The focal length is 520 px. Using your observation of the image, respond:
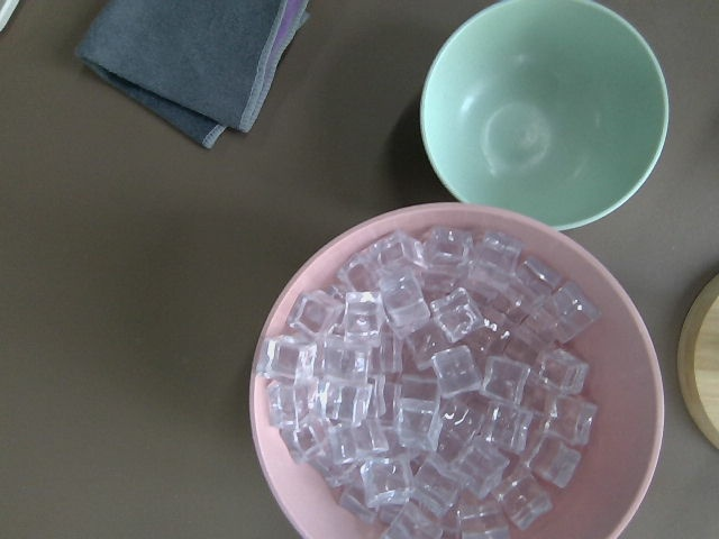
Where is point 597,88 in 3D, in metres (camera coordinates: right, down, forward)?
(0.148, -0.113, 0.326)

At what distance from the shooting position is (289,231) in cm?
35.9

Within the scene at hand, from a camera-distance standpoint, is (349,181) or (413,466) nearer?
(413,466)

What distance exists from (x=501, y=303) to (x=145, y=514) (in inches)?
11.24

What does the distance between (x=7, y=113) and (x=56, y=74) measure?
47mm

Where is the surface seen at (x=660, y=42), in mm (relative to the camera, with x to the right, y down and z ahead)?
(199, -150, 344)

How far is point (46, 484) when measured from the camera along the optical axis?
0.371 meters

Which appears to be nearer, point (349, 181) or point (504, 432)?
point (504, 432)

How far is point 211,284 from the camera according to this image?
363 millimetres

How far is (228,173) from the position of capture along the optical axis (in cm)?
36.3

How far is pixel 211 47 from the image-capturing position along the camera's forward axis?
0.356 m

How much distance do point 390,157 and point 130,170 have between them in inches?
7.26

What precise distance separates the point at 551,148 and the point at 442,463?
0.212 m

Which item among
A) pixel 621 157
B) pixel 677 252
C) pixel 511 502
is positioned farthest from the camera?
pixel 677 252

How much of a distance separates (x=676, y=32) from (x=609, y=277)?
0.201 metres

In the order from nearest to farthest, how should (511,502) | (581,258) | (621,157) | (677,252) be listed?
(581,258) < (511,502) < (621,157) < (677,252)

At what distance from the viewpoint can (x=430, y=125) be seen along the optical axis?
12.57 inches

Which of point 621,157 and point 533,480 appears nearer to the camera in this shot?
point 533,480

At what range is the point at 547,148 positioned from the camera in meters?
0.345

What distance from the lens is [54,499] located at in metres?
0.371

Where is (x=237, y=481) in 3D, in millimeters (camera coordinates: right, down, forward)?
(-85, 147, 359)

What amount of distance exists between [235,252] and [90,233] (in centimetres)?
10.7

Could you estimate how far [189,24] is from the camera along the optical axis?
14.08 inches
